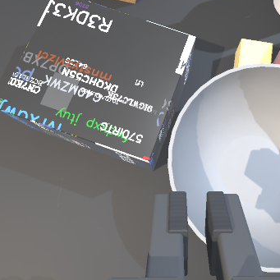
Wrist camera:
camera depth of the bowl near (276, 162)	289 mm
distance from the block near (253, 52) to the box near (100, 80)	148 mm
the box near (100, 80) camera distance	257 mm
